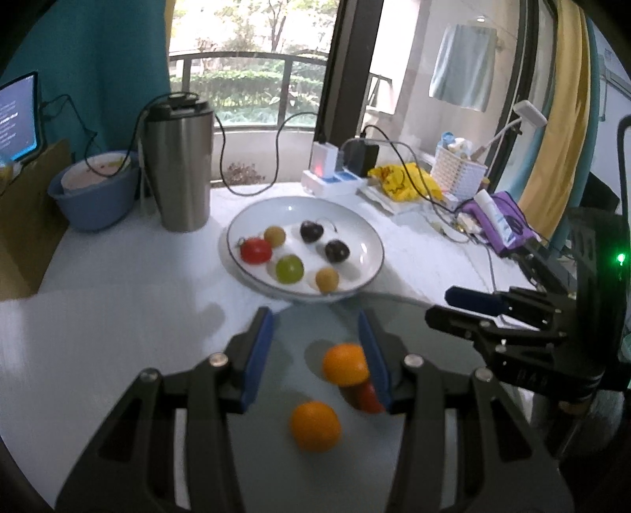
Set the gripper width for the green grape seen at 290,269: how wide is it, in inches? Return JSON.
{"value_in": 1.0}
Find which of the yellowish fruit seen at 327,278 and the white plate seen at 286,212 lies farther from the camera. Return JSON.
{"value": "white plate"}
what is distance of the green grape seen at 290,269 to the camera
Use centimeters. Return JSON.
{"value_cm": 22.8}
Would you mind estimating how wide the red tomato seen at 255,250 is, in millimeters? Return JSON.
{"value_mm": 32}
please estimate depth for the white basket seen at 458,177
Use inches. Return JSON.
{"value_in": 16.4}
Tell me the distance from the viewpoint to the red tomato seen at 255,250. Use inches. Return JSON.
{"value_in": 9.4}
